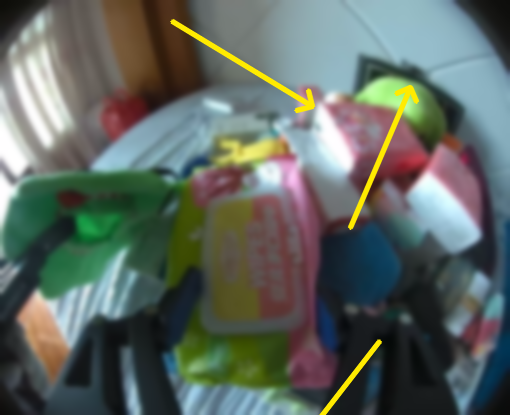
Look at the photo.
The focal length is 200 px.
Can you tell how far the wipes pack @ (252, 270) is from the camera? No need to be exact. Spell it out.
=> eleven centimetres
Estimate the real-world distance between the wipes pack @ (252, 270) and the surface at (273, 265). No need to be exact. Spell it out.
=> one centimetre
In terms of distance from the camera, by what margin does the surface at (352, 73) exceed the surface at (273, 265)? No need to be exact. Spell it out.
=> thirty-one centimetres
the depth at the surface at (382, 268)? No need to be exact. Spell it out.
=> thirteen centimetres
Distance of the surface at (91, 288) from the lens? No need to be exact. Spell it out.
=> twenty-two centimetres
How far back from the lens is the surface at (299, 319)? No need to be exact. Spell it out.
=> nine centimetres
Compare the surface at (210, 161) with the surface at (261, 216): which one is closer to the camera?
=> the surface at (261, 216)
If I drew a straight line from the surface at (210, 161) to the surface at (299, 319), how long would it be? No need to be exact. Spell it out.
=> twenty-seven centimetres
